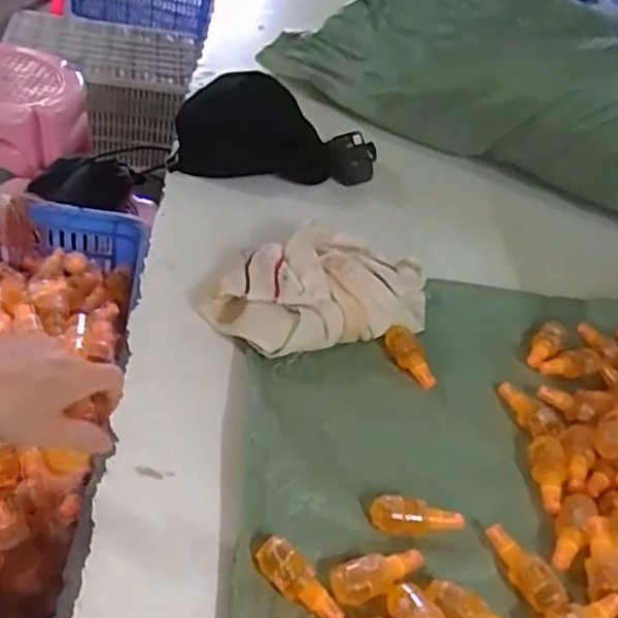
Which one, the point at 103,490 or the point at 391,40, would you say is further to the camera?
the point at 391,40

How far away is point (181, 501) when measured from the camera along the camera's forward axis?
53.7cm

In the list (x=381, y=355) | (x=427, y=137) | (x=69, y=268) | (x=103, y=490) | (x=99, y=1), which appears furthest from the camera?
(x=99, y=1)

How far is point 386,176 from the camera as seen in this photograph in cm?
95.0

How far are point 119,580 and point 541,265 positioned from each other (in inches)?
27.53

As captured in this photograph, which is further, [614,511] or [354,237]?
[354,237]

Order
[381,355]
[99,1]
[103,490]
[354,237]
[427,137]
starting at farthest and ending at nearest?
1. [99,1]
2. [427,137]
3. [354,237]
4. [381,355]
5. [103,490]

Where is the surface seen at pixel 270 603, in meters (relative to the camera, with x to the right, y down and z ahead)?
(-0.030, 0.223, 0.486)

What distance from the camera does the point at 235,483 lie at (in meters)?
0.536

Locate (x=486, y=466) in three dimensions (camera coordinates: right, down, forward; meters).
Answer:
(0.173, 0.154, 0.643)

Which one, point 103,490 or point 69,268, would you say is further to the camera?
point 69,268

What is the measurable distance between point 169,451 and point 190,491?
41mm

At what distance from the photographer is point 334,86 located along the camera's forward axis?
1.058 meters

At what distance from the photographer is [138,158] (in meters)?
1.191

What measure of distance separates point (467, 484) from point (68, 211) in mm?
658

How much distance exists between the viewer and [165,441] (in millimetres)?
567

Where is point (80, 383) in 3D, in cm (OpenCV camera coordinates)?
(-14.8, 4.9, 41.0)

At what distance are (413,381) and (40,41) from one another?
162.1cm

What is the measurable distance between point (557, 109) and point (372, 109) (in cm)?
26.9

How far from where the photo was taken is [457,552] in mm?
562

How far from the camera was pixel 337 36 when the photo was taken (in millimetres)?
1025

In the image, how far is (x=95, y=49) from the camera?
5.958 feet

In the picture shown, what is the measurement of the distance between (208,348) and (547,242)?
54.8cm
